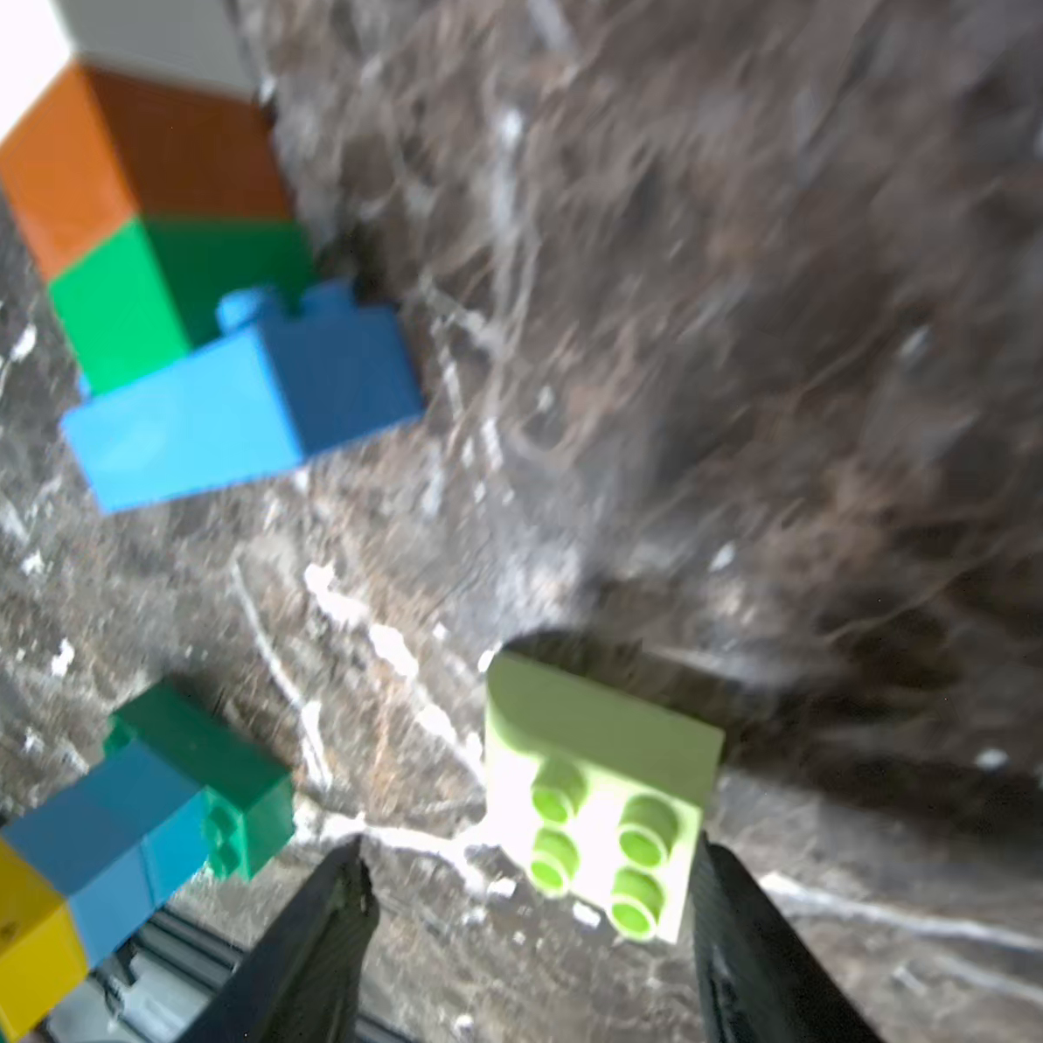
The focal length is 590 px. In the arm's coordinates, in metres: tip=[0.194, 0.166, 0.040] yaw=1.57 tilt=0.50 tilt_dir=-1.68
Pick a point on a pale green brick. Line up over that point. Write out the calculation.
Pale green brick: at (599, 750)
Going straight down, the gripper lands at: (557, 814)
Error right in the picture ~ 0.005 m
Error up in the picture ~ 0.010 m
Picture right, in the arm's axes = (cos(yaw), sin(yaw)) = (cos(1.57), sin(1.57)) = (0.001, 1.000)
Picture up, in the arm's axes = (-sin(yaw), cos(yaw)) = (-1.000, 0.001)
Move = error right * picture right + error up * picture up = 0.005 * (0.001, 1.000) + 0.010 * (-1.000, 0.001) = (-0.010, 0.005) m
Goal = tip + move = (0.194, 0.166) + (-0.010, 0.005) = (0.184, 0.171) m
Length of the move = sqrt((-0.010)**2 + 0.005**2) = 0.011 m
Already lined up (within 0.02 m)? 0.011 < 0.02, so yes
